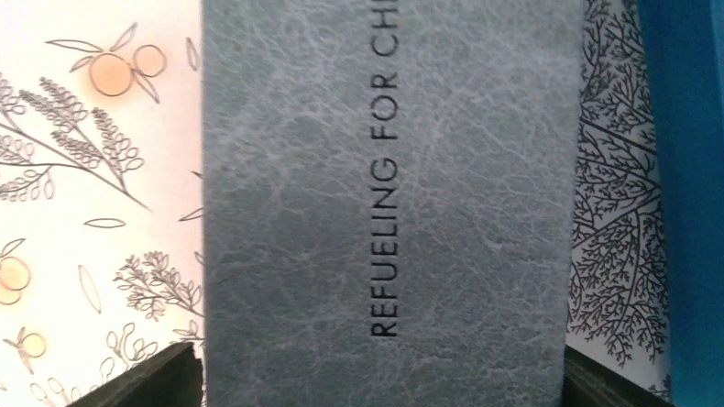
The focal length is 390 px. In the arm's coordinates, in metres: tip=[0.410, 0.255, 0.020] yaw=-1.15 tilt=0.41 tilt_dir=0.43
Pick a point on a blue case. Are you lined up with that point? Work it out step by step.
Blue case: pixel (692, 27)
Going straight down, the gripper lands at: (366, 363)
Offset right in the image ≈ 0.068 m
Offset up in the image ≈ 0.074 m
Image right, in the arm's axes = (cos(yaw), sin(yaw)) = (cos(-1.15), sin(-1.15)) = (0.408, -0.913)
Image up, in the arm's axes = (-sin(yaw), cos(yaw)) = (0.913, 0.408)
Move = offset right * image right + offset up * image up = 0.068 * (0.408, -0.913) + 0.074 * (0.913, 0.408) = (0.095, -0.032) m
Target = tip + move = (0.410, 0.255) + (0.095, -0.032) = (0.505, 0.223) m
Distance to move = sqrt(0.095^2 + (-0.032)^2) = 0.100 m
Lined up (within 0.02 m)? 0.100 >= 0.02, so no
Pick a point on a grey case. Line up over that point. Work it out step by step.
Grey case: pixel (389, 190)
Going straight down, the gripper lands at: (366, 363)
Offset right in the image ≈ 0.005 m
Offset up in the image ≈ 0.040 m
Image right, in the arm's axes = (cos(yaw), sin(yaw)) = (cos(-1.15), sin(-1.15)) = (0.408, -0.913)
Image up, in the arm's axes = (-sin(yaw), cos(yaw)) = (0.913, 0.408)
Move = offset right * image right + offset up * image up = 0.005 * (0.408, -0.913) + 0.040 * (0.913, 0.408) = (0.039, 0.012) m
Target = tip + move = (0.410, 0.255) + (0.039, 0.012) = (0.449, 0.267) m
Distance to move = sqrt(0.039^2 + 0.012^2) = 0.041 m
Lined up already (within 0.02 m)? 0.041 >= 0.02, so no
